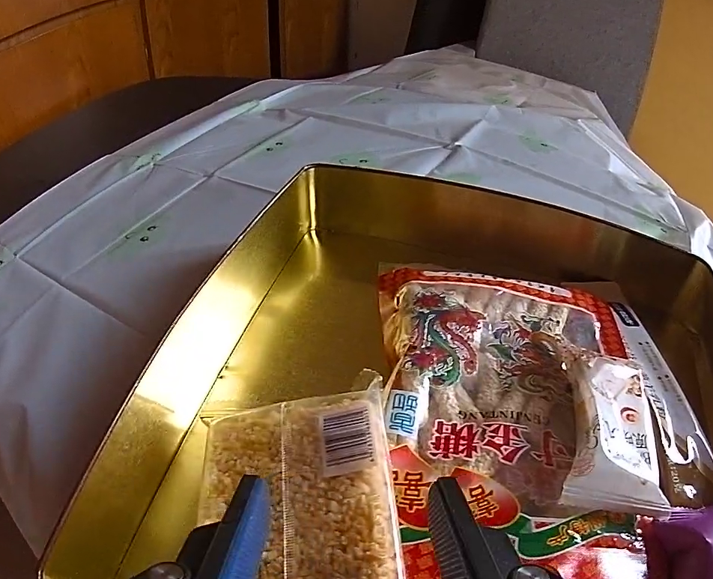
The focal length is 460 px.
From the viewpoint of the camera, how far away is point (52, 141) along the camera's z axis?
524mm

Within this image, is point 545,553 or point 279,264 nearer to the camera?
point 545,553

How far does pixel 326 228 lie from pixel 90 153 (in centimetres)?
35.6

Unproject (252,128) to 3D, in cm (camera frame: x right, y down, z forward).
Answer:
(-11.0, -17.7, 46.9)

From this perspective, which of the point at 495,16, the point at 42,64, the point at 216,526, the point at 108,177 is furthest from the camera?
the point at 495,16

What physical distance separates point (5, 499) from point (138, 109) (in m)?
0.568

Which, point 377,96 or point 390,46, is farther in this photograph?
point 390,46

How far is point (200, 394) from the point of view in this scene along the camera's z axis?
205 millimetres

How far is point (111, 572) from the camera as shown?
135 millimetres

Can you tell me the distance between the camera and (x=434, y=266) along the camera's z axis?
0.930 ft

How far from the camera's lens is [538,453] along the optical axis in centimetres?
16.8

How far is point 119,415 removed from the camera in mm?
143

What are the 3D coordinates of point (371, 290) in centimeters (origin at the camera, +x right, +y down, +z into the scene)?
(0.9, 0.1, 27.0)

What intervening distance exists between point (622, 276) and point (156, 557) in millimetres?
308

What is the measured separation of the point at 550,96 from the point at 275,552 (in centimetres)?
73.3

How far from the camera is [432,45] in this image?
1.017 metres

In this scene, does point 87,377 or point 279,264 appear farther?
point 279,264

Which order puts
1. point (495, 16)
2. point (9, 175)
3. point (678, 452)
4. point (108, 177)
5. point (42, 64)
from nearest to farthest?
1. point (678, 452)
2. point (108, 177)
3. point (9, 175)
4. point (42, 64)
5. point (495, 16)

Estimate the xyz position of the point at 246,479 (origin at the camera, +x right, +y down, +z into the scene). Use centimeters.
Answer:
(-2.8, 4.7, 10.7)

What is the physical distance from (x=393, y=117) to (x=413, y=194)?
0.243m

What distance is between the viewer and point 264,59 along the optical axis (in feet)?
3.459

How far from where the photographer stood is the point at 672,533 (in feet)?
0.419

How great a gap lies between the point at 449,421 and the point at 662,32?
973 millimetres
